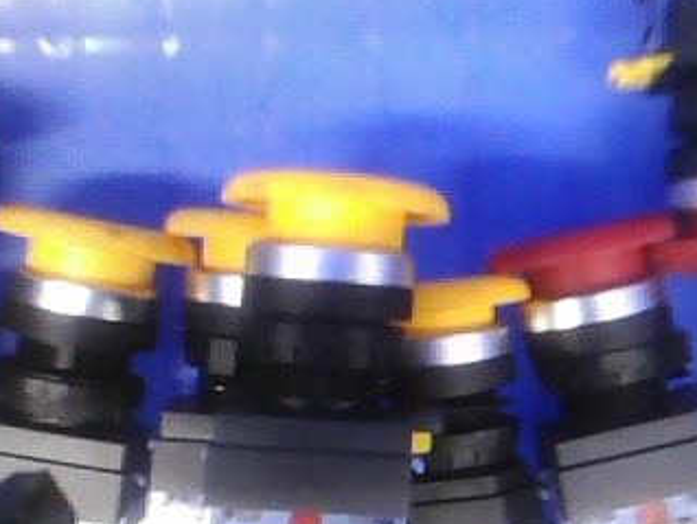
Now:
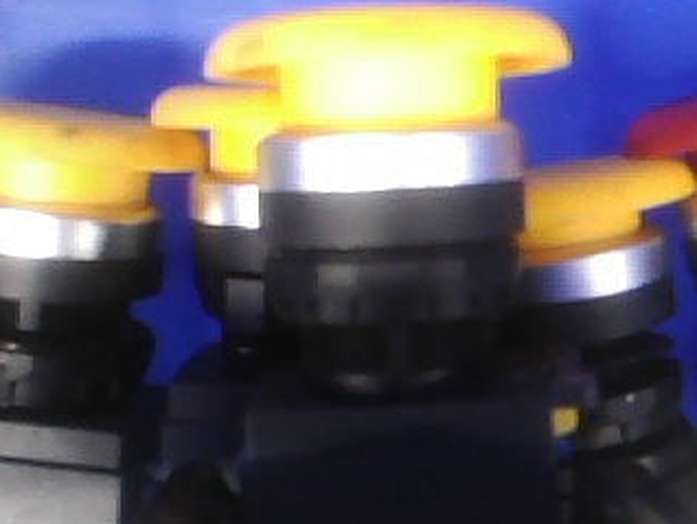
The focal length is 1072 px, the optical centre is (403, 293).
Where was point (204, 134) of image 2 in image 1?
[199, 241]
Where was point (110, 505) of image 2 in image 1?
[111, 496]
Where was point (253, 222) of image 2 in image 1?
[233, 300]
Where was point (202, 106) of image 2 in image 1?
[201, 221]
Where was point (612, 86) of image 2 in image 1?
[481, 229]
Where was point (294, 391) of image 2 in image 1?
[258, 402]
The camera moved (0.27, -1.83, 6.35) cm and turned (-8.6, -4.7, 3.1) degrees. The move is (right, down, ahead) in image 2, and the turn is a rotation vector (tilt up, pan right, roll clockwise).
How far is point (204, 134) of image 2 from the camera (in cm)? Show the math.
In image 1: (199, 241)
Lens distortion: small
With the camera's turn undone = (199, 241) rotated by (8.6, 4.7, -3.1) degrees = (279, 88)
Parallax in x = 279 - 204 = 75 px
Pixels from centre = 279 - 403 = -124 px
Depth = (focal length * move right - pixels from centre * move ahead) / parallax = (1072 * 0.27 - (-124) * 6.35) / 75 = (289.44 - (-787.4)) / 75 = 1076.84 / 75 = 14.4 cm
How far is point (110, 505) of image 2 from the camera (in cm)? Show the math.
In image 1: (111, 496)
Lens distortion: small
With the camera's turn undone = (111, 496) rotated by (8.6, 4.7, -3.1) degrees = (215, 343)
Parallax in y = 343 - 505 = -162 px
Pixels from centre = 343 - 293 = 50 px
Depth = (focal length * move down - pixels from centre * move ahead) / parallax = (1072 * (-1.83) - 50 * 6.35) / (-162) = (-1961.76 - 317.5) / (-162) = -2279.26 / (-162) = 14.1 cm
